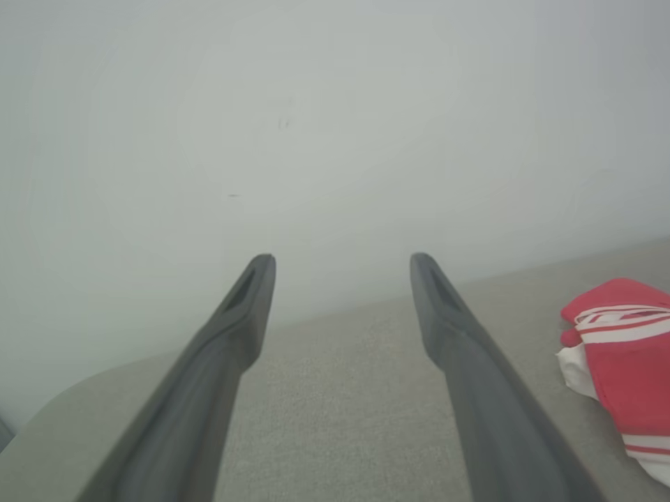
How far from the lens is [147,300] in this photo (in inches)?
24.13

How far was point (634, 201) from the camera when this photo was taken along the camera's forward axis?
60.2 cm

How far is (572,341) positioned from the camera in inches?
11.50

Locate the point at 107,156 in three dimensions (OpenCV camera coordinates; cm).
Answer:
(-34.4, -14.3, 51.9)

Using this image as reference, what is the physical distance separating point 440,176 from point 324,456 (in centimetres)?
44.9

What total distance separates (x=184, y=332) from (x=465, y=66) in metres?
0.660

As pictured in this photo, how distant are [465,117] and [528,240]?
0.264 meters

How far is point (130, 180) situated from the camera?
53.4 cm

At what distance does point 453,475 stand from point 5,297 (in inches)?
29.62

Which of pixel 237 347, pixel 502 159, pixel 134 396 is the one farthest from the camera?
pixel 502 159

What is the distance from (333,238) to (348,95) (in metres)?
0.229

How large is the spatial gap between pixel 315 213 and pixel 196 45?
0.968 feet

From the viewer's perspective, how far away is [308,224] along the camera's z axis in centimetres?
57.7

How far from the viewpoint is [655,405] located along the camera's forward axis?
7.78 inches

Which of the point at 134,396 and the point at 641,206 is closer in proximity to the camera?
the point at 134,396

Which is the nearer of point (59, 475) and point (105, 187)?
point (59, 475)

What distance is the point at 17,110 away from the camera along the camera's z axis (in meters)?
0.486

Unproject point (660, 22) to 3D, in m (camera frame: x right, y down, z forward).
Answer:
(0.532, -0.375, 0.487)

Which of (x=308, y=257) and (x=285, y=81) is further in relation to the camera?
(x=308, y=257)

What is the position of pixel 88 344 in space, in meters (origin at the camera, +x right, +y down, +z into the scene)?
(-0.454, 0.172, 0.639)

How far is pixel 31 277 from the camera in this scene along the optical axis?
584 millimetres

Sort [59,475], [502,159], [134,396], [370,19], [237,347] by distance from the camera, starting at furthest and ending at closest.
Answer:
1. [502,159]
2. [370,19]
3. [134,396]
4. [59,475]
5. [237,347]

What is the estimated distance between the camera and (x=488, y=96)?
0.518 meters
